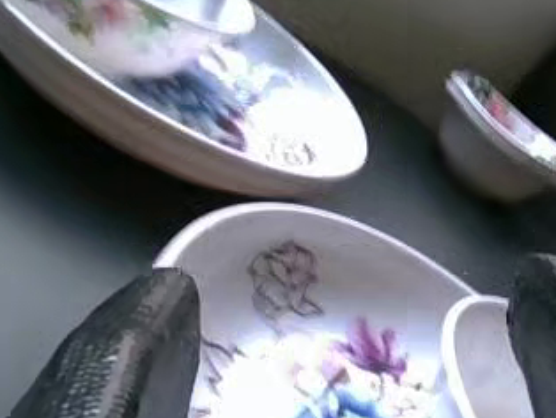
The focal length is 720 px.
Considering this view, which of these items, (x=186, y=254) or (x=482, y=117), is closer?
(x=186, y=254)

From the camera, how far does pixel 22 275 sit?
0.691 ft

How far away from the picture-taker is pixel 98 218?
0.814 feet

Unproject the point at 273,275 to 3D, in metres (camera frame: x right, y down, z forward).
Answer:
(-0.001, 0.023, 0.246)

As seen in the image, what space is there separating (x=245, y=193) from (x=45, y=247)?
93 millimetres

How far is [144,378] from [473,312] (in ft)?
0.730

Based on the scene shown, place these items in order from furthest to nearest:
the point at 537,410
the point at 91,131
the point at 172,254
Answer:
1. the point at 91,131
2. the point at 172,254
3. the point at 537,410

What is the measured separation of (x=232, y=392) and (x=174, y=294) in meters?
0.128

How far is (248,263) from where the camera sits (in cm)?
23.8

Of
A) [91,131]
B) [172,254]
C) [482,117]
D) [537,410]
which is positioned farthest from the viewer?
[482,117]

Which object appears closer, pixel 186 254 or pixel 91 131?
pixel 186 254

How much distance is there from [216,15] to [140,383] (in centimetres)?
32.5

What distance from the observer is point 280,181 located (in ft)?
0.939

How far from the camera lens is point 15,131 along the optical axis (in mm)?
261

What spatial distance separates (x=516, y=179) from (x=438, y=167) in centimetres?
6.0

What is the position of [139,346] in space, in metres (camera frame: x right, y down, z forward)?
(-0.014, 0.014, 0.074)

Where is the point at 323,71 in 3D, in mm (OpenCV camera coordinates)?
(27, -81, 428)

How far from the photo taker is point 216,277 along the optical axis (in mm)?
227

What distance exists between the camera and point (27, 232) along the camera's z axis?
226mm

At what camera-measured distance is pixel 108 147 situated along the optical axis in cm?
28.5

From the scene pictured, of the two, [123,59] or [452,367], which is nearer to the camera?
[452,367]

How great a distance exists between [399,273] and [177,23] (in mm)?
136

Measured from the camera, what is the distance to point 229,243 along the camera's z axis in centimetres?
22.9
